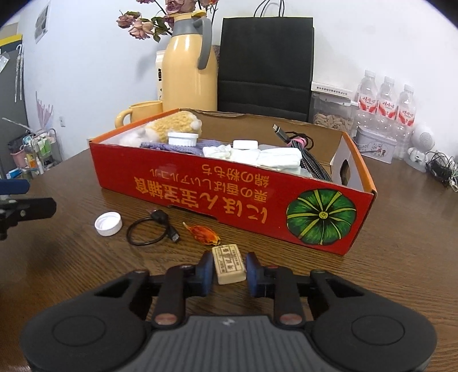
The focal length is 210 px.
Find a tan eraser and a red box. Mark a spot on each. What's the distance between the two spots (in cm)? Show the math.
Tan eraser: pixel (229, 264), depth ≈ 14.7 cm
Red box: pixel (235, 197), depth ≈ 18.7 cm
Offset in the image plane ≈ 4.9 cm
Depth offset = 18.7 − 14.7 = 4.0 cm
Distance = √(offset in the image plane² + depth offset²) = √(4.9² + 4.0²) = 6.3 cm
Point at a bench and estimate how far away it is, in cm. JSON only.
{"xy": [401, 229], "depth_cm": 21.2}
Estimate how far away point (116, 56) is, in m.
0.699
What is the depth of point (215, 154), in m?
0.211
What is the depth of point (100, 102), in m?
0.884
